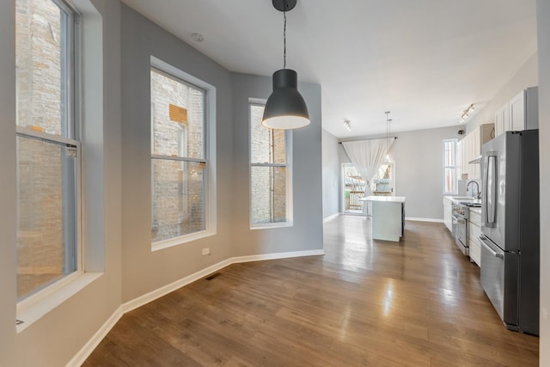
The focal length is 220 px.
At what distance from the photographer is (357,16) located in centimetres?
228

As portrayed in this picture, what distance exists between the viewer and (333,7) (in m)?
2.15

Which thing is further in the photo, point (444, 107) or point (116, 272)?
point (444, 107)

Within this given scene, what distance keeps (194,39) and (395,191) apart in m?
7.30

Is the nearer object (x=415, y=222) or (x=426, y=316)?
(x=426, y=316)

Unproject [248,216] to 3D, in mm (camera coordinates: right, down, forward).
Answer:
(-428, 534, 3580)

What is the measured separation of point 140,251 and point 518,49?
16.8 ft

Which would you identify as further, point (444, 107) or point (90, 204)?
point (444, 107)

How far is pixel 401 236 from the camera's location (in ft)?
16.8

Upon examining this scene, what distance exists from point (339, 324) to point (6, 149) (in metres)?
2.58

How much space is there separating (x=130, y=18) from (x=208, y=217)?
2.44 meters

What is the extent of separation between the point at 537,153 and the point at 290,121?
7.08 feet

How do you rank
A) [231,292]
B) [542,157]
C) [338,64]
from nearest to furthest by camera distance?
[542,157] → [231,292] → [338,64]

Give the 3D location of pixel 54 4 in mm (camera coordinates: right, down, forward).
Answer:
(-1662, -1348, 1651)

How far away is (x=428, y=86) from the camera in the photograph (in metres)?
3.89

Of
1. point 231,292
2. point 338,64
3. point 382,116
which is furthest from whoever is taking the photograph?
point 382,116

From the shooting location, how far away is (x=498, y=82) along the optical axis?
12.1 ft

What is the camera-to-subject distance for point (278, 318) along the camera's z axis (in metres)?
2.10

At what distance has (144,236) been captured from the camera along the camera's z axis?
2.36 meters

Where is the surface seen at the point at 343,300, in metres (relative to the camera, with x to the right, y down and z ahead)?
(0.75, 1.28, 2.40)

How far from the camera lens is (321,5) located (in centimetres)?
213

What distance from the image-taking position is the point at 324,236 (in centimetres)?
528

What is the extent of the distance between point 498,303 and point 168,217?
141 inches
